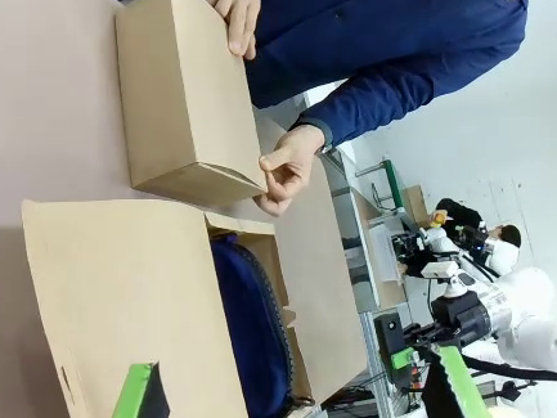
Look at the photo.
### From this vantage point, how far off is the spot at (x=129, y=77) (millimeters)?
500 mm

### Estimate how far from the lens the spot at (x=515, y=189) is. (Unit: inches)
139.6 in

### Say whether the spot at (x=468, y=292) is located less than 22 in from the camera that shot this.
nope

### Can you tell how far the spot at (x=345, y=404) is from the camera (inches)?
105.1 in

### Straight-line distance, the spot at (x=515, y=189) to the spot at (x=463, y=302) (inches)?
130.5 in

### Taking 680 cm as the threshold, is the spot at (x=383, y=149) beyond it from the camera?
nope

